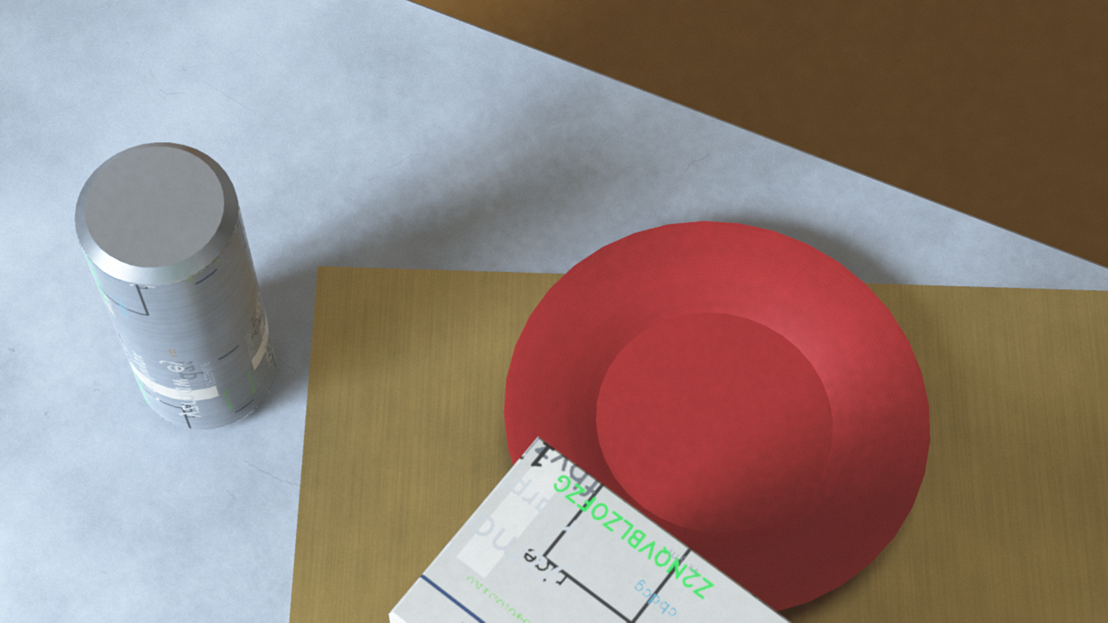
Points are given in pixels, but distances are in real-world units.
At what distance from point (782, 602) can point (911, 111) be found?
3.308 feet

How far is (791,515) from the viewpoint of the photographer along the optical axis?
72.0 centimetres

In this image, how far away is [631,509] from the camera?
0.545 meters

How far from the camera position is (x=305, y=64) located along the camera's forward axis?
0.805 metres

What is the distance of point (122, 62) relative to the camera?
803 mm

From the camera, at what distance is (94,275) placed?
63.3 cm

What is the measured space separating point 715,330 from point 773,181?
0.076m

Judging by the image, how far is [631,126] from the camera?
0.797 m

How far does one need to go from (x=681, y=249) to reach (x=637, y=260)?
18mm

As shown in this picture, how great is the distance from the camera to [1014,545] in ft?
2.373

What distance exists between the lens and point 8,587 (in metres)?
0.704

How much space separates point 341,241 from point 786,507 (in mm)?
207

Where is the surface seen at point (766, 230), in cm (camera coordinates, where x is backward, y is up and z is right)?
(-76.1, 3.2, 8.5)

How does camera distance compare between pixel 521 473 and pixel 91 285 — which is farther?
pixel 91 285

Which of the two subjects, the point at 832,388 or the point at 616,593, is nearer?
the point at 616,593

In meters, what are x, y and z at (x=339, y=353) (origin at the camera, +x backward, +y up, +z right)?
(-0.748, -0.017, -0.084)

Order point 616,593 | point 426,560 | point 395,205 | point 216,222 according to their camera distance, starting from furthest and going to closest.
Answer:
1. point 395,205
2. point 426,560
3. point 216,222
4. point 616,593
